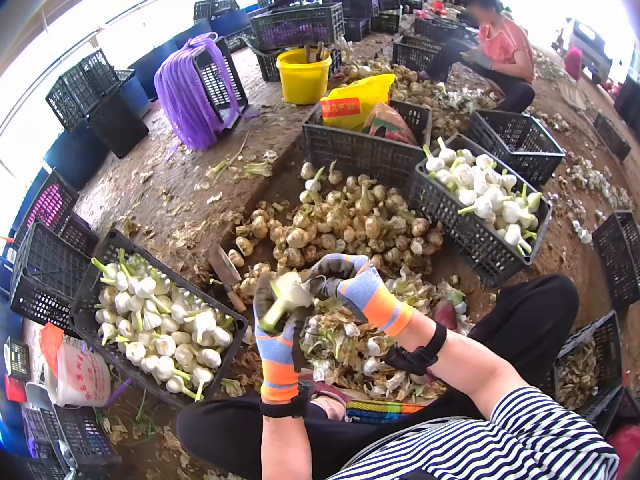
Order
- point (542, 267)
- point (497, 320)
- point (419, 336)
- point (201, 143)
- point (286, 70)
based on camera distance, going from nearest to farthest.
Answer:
point (419, 336)
point (497, 320)
point (542, 267)
point (286, 70)
point (201, 143)

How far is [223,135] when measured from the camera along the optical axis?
3.454 ft

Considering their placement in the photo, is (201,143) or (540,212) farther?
(201,143)

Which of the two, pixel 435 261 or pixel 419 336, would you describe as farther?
pixel 435 261

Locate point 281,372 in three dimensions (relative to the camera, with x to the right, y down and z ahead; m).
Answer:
(-0.052, 0.178, 0.294)

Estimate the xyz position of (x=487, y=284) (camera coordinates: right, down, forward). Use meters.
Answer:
(0.555, 0.141, 0.673)

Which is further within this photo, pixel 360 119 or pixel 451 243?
pixel 360 119

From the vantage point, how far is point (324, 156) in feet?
2.953

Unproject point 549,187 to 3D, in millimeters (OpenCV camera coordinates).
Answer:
(1209, -301, 853)

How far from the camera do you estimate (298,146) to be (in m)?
1.039

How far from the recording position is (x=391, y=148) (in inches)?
30.06

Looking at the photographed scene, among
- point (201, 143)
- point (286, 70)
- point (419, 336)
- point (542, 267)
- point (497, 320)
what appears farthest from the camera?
point (201, 143)

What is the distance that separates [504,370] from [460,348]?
3.24 inches

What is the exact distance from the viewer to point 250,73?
1.416 metres

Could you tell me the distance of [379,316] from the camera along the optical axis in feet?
0.958

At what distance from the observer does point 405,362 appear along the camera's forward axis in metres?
0.324

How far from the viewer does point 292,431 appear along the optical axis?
28.0 centimetres

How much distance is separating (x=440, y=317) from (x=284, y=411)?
514mm

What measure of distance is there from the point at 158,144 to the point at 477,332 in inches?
66.57

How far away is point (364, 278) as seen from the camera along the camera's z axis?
0.303 metres

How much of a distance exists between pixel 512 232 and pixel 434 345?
1.512ft

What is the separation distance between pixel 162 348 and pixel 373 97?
3.292 feet

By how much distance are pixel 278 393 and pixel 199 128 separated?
1061 millimetres
